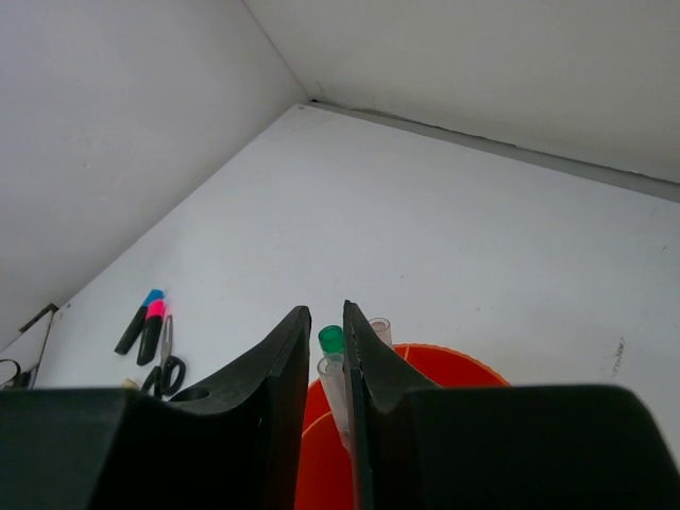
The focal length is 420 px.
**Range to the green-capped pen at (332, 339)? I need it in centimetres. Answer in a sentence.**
From where the picture was taken, the green-capped pen at (332, 339) is about 13.7 cm away.

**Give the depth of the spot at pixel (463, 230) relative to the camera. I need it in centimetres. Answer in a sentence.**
From the lens, the spot at pixel (463, 230) is about 38.7 cm away.

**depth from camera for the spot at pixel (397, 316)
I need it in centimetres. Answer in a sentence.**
The z-distance from the camera to the spot at pixel (397, 316) is 36.0 cm.

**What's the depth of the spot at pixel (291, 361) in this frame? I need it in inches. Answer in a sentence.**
The spot at pixel (291, 361) lies at roughly 3.7 in from the camera.

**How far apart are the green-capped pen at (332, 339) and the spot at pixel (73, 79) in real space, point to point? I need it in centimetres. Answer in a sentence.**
Measured in 3D, the distance from the green-capped pen at (332, 339) to the spot at pixel (73, 79) is 89.9 cm.

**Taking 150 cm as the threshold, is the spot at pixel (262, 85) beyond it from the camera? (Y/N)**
N

